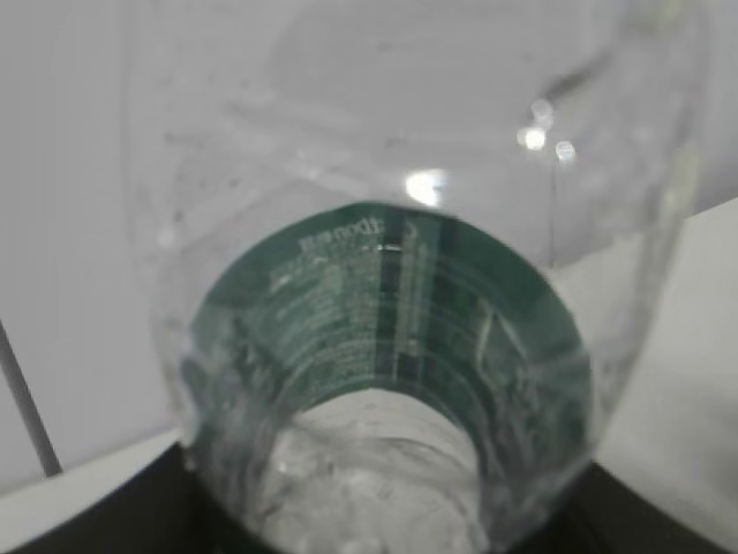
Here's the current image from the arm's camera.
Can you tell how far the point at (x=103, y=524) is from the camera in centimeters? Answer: 6.9 cm.
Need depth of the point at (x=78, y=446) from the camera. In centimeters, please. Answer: Approximately 34.8 cm.
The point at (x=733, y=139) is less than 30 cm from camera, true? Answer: no
